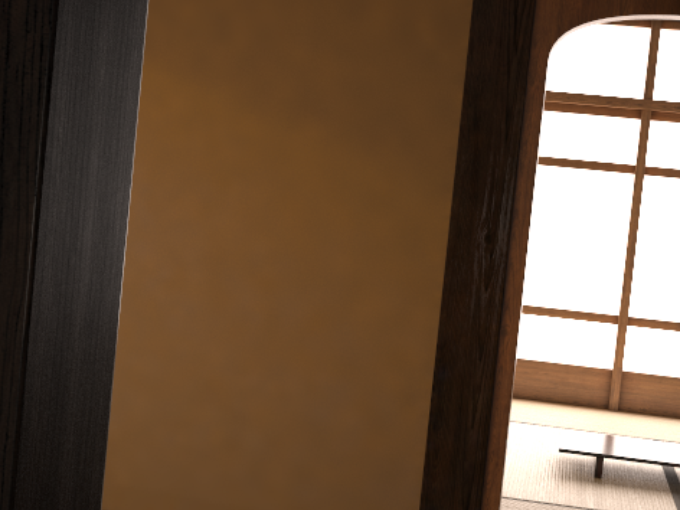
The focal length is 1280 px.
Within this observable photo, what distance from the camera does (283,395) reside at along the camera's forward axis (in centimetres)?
452

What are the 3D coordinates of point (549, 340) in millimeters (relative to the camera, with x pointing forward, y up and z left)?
(12583, -848, -2076)

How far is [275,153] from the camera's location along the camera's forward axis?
4.51 metres

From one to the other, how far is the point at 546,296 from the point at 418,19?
333 inches

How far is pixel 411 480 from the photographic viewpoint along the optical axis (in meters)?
4.45

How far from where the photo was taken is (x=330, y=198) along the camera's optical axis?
4.48 metres

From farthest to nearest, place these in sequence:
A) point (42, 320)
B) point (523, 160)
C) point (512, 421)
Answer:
point (512, 421) > point (523, 160) > point (42, 320)

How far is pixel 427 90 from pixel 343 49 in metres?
0.33

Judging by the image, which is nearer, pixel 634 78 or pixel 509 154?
pixel 509 154

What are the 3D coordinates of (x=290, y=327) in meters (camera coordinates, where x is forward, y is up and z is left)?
(4.51, -0.26, 0.17)

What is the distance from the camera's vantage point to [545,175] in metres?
12.6

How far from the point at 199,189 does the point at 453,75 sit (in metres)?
0.98

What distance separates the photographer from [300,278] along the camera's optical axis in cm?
450

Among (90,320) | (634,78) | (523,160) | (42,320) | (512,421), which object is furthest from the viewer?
(634,78)

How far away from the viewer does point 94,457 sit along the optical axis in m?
0.63

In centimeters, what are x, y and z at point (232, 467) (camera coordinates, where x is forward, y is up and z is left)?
(457, -76, 38)

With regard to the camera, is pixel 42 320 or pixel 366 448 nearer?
pixel 42 320

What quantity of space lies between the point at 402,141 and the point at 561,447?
2382 mm

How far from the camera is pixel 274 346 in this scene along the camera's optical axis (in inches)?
178

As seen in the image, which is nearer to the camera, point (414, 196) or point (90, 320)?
point (90, 320)

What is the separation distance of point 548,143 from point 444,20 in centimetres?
843

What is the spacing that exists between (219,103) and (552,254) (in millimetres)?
8461

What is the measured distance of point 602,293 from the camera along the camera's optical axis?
12.5 meters
